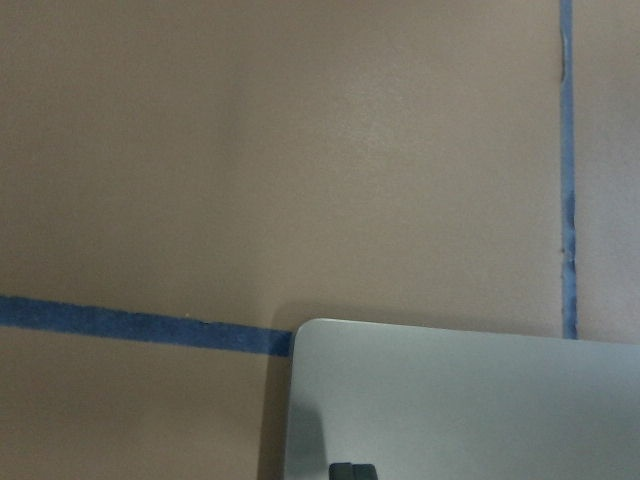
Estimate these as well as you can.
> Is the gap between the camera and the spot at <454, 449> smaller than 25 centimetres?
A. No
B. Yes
B
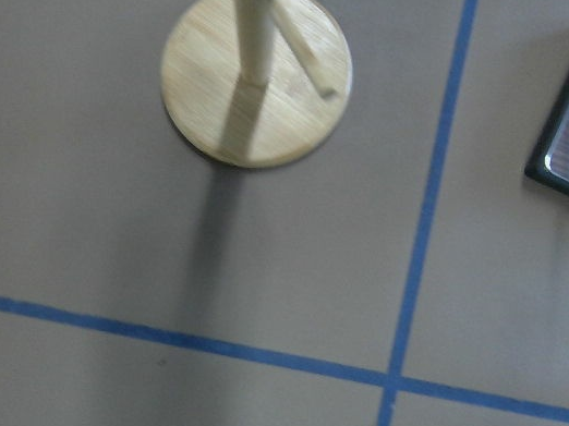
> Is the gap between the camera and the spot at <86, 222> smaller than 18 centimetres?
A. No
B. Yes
A
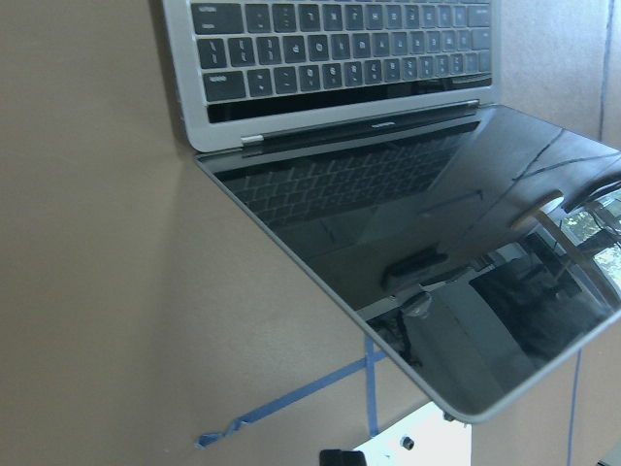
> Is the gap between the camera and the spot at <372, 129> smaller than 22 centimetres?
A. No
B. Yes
A
